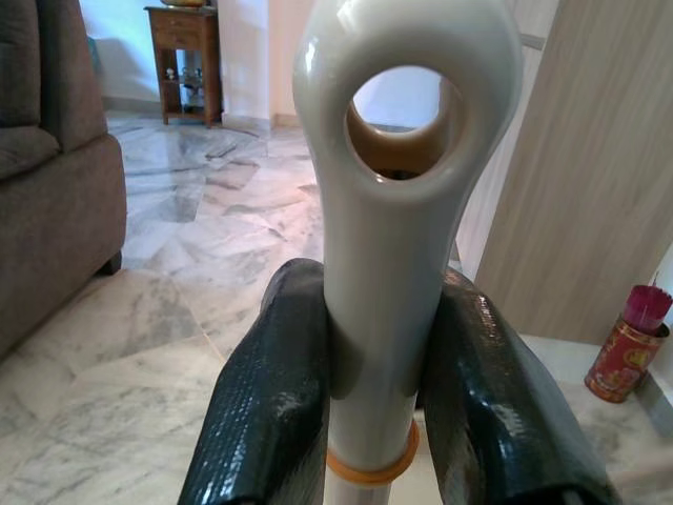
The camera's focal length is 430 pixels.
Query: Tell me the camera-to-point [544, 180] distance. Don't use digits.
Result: One hundred three centimetres
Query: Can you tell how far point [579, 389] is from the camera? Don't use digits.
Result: One hundred eleven centimetres
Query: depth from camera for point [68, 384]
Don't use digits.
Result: One hundred one centimetres
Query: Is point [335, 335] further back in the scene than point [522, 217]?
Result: No
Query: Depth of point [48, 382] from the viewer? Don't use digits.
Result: One hundred one centimetres
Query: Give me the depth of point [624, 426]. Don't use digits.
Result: One hundred two centimetres
